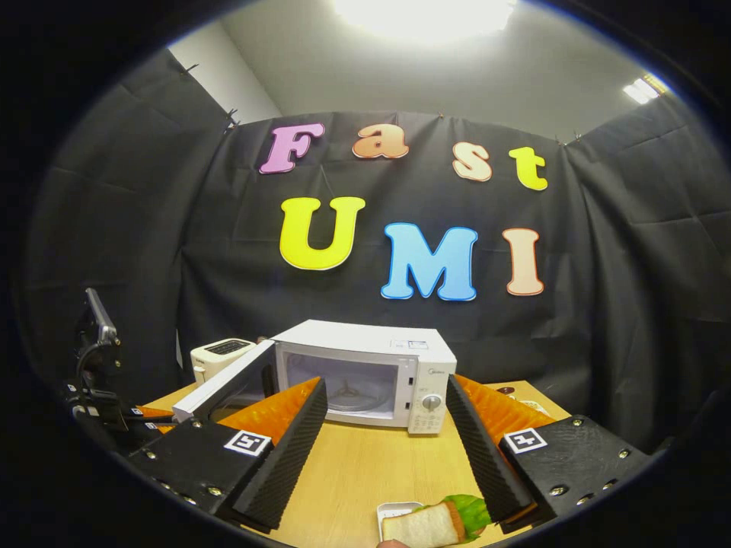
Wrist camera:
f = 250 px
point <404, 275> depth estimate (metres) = 0.847
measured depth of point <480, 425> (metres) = 0.080
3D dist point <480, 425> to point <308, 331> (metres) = 0.579
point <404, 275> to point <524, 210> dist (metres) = 0.608
